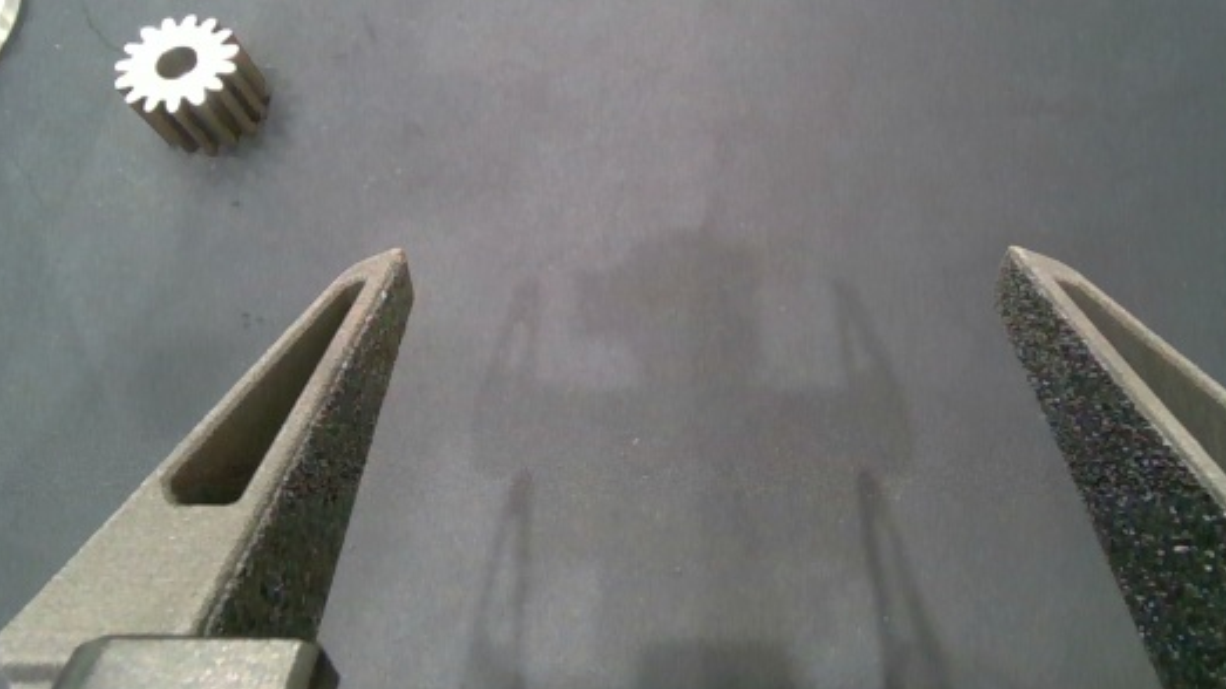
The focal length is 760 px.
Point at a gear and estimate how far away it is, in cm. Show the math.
Location: (193, 85)
Edge pixels: (152, 127), (237, 42)
Size in pixels = sqrt((237 - 152)^2 + (127 - 42)^2) = 120 px
Actual size: about 4.1 cm
Distance = focal length * actual size / size in pixels = 760 * 4.1 / 120 = 26.0 cm
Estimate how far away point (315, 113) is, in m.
0.282
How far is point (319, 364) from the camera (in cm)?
9.5
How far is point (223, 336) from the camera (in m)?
0.248
